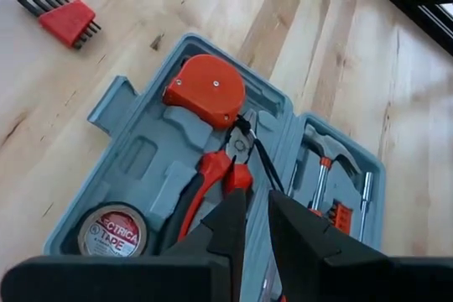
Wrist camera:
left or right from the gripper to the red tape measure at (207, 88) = left
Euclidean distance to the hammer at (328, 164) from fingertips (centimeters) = 18.2
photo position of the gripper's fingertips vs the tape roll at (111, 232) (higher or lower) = higher
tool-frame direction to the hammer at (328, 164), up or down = down
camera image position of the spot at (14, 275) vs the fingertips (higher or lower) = lower
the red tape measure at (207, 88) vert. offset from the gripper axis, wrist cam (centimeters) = up: 3.0
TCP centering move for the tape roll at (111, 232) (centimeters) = left: 8.8; down: 5.3
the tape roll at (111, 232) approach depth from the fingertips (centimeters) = 5.1
